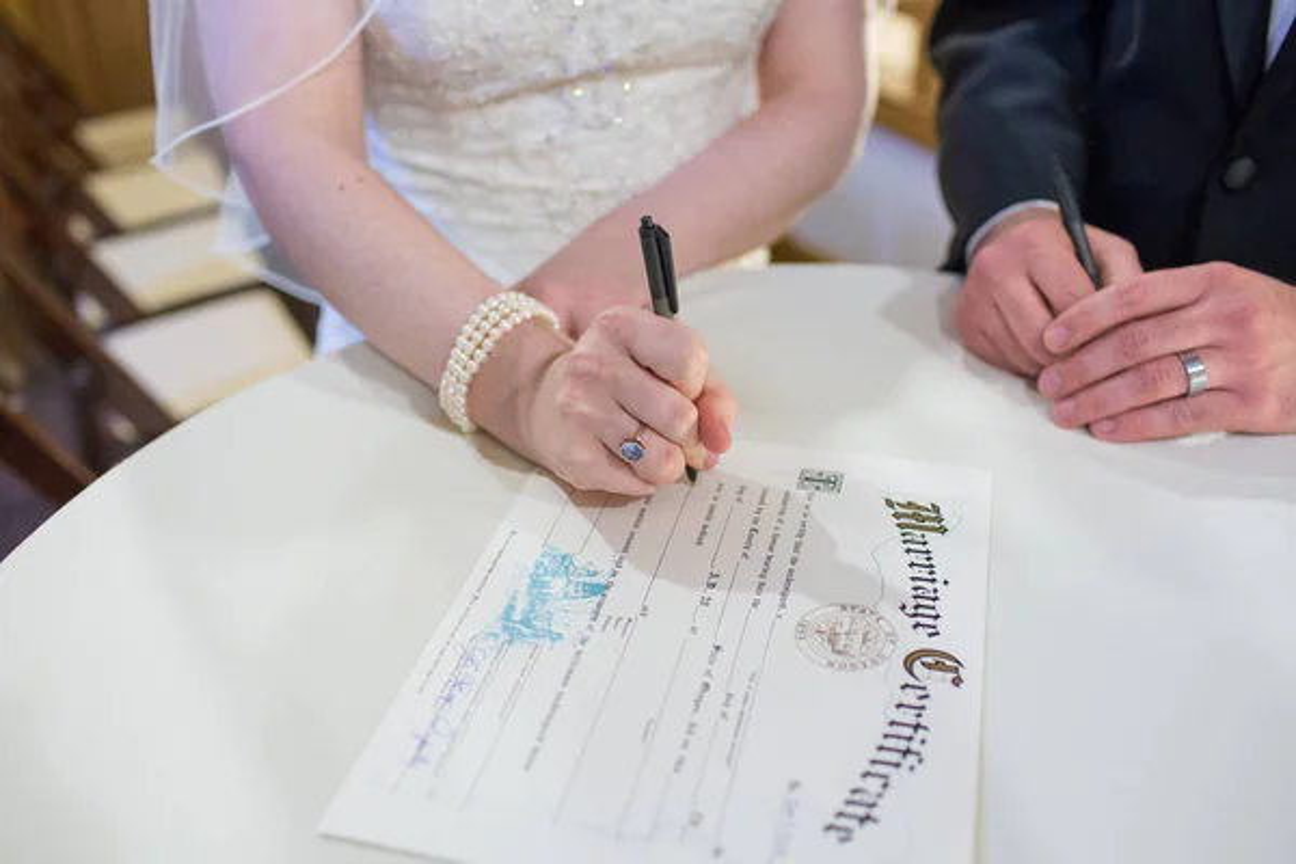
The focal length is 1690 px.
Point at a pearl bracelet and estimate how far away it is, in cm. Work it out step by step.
Position in the image: (482, 348)
Opposite edges: (441, 409), (521, 294)
Apparent size = √((521 - 441)² + (409 - 294)²) = 140 px
Real size ≈ 6.8 cm
Depth = focal length × real size / apparent size = 1690 × 6.8 / 140 = 82.1 cm
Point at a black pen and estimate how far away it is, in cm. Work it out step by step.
Position in the image: (662, 281)
Opposite edges: (651, 217), (694, 482)
Apparent size = √((694 - 651)² + (482 - 217)²) = 268 px
Real size ≈ 11.7 cm
Depth = focal length × real size / apparent size = 1690 × 11.7 / 268 = 73.8 cm
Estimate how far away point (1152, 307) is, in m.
0.795
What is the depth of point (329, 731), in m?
0.666
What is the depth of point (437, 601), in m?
0.718
